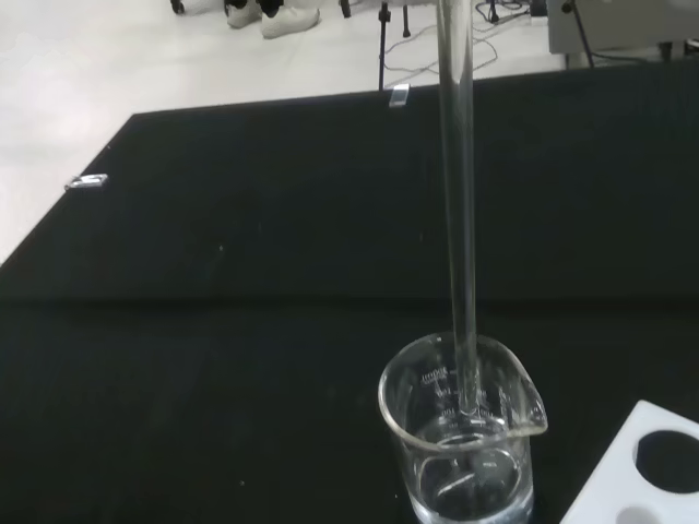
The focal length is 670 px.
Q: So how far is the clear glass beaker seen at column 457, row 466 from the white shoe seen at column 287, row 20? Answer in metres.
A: About 2.637 m.
